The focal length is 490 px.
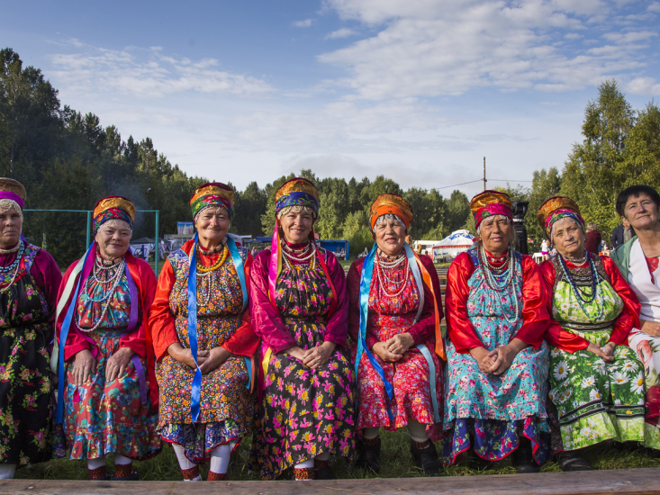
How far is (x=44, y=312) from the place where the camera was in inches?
128

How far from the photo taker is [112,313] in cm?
319

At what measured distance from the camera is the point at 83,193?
25.5 m

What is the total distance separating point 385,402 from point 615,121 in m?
24.3

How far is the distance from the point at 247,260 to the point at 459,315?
5.00 feet

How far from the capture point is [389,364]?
3.30 meters

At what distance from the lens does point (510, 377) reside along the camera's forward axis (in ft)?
10.1

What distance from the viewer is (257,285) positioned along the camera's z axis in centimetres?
325

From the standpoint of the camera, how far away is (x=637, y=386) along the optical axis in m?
3.14

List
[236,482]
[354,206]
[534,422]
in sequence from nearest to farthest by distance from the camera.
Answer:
1. [236,482]
2. [534,422]
3. [354,206]

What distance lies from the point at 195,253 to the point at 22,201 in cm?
128

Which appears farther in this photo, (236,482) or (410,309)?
(410,309)

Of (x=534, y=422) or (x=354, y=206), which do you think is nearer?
(x=534, y=422)

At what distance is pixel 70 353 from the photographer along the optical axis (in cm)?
309

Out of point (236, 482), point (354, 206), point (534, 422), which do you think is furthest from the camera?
point (354, 206)

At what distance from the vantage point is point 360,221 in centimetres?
5042

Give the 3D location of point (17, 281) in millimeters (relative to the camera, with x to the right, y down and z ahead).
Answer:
(-2059, 222, 3186)

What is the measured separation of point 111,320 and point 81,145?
159 feet

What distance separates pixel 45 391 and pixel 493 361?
285cm

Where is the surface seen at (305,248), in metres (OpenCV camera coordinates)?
(-0.17, 0.01, 3.42)

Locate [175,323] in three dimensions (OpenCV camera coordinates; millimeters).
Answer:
(-1020, 500, 3209)

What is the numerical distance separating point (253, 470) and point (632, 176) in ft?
76.4

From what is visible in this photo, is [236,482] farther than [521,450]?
No
